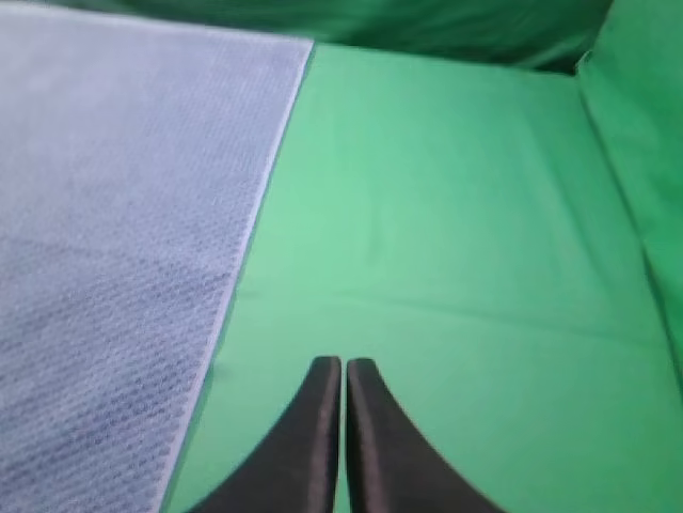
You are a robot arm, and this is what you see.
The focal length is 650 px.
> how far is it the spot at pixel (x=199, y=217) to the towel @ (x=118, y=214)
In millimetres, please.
61
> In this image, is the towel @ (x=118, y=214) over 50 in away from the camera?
no
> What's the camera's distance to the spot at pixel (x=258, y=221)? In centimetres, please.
52.9
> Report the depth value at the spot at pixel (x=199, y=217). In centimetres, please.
52.1
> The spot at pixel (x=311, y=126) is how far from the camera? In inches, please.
23.4
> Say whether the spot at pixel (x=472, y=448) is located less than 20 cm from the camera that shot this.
no
